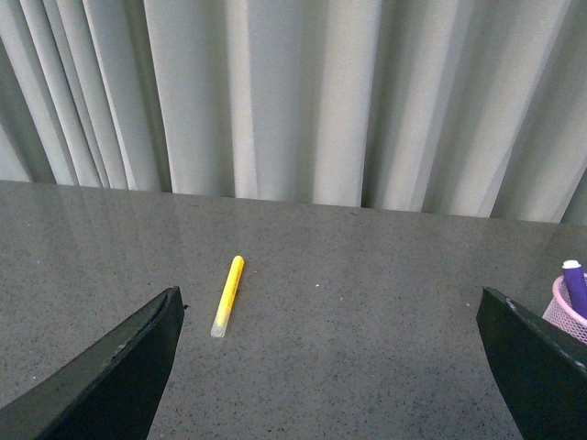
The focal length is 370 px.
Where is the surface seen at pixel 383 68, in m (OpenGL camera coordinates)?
(0.143, 0.249, -0.576)

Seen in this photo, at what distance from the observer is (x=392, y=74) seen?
1.901 feet

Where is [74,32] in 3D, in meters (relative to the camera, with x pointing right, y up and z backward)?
(-0.324, 0.286, -0.537)

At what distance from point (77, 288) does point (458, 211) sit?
629 mm

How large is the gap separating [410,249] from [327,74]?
30.1 centimetres

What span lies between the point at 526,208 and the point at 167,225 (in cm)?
64.0

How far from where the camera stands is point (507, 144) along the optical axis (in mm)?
583

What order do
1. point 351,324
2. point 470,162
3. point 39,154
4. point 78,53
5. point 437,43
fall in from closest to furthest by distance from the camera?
point 351,324
point 437,43
point 78,53
point 470,162
point 39,154

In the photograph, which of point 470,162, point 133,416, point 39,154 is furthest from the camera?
point 39,154

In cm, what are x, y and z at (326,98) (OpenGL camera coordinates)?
(5.4, 20.4, -58.9)

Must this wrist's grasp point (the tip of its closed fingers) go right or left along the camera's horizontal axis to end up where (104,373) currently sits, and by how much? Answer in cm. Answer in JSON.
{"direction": "left", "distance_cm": 4.3}

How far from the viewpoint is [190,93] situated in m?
0.598

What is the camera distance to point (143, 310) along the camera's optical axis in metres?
0.086

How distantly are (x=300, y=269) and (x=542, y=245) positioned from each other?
41.1cm

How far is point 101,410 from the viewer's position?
0.065m

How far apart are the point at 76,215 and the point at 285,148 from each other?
0.370 metres

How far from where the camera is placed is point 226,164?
0.694 metres

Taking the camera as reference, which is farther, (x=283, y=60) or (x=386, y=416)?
(x=283, y=60)

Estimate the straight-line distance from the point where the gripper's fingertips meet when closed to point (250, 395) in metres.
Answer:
0.282

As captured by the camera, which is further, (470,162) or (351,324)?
(470,162)

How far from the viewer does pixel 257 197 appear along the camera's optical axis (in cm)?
68.2

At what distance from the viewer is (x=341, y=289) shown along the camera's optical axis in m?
0.477

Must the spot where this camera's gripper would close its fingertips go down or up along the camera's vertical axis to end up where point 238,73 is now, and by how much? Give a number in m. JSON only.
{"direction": "up", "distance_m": 0.257}

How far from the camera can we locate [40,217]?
1.963 ft

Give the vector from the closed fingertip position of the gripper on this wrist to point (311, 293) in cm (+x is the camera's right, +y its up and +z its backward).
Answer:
(1.4, -6.6, -36.5)

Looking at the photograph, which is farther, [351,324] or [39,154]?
[39,154]

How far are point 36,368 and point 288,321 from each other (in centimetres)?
25.8
